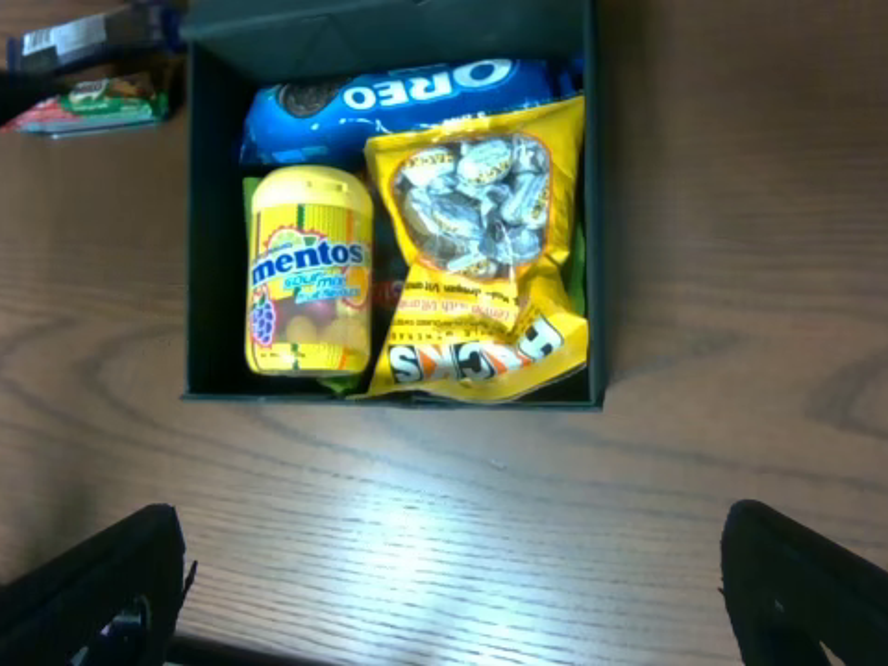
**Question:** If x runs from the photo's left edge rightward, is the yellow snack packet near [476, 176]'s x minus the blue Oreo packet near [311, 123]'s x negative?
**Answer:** no

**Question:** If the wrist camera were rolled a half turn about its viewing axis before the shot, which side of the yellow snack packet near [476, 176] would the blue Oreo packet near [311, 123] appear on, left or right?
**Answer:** right

